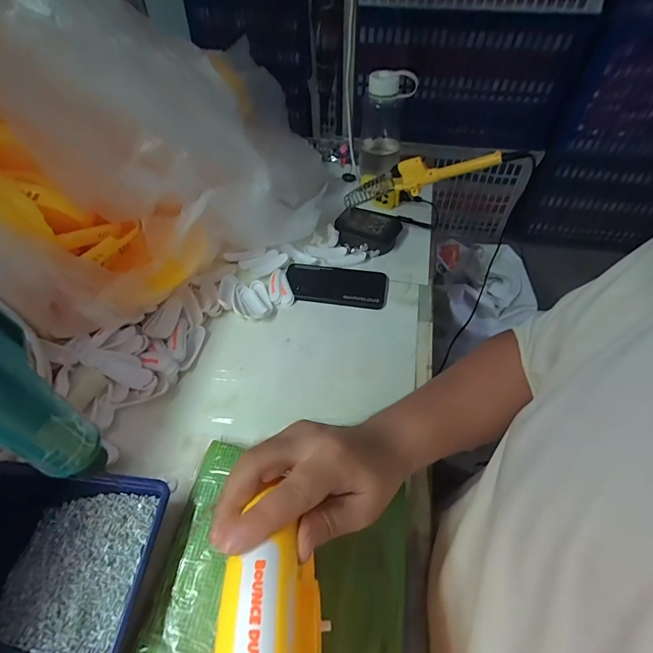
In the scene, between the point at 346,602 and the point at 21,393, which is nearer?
the point at 21,393

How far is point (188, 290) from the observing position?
0.567 meters

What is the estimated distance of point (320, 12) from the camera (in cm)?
70.9

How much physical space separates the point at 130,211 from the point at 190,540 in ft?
1.377

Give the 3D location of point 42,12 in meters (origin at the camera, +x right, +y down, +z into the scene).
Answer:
(-0.246, -0.272, 0.334)

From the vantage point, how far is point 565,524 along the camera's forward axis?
8.66 inches

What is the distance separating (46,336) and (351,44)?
2.400 ft

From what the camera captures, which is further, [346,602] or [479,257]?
[479,257]

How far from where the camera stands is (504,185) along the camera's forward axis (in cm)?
144.5

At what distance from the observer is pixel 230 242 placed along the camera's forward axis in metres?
0.638

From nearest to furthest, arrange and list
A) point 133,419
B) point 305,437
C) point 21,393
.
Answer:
1. point 21,393
2. point 305,437
3. point 133,419

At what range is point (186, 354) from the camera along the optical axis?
20.05 inches

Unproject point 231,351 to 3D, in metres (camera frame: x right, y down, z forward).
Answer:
(-0.131, 0.034, 0.528)

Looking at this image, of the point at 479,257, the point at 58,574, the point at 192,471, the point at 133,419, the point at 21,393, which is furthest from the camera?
the point at 479,257

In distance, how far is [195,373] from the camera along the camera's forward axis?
0.516 meters

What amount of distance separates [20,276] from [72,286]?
51 mm

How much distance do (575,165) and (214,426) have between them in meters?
1.530

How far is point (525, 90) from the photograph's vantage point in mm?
1179

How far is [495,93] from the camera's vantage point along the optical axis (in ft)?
3.907

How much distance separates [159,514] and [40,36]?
451 millimetres

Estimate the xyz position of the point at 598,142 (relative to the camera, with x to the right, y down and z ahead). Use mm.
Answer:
(916, -617, 1298)

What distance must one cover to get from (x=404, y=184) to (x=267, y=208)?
210 mm

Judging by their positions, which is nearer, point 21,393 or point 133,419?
point 21,393
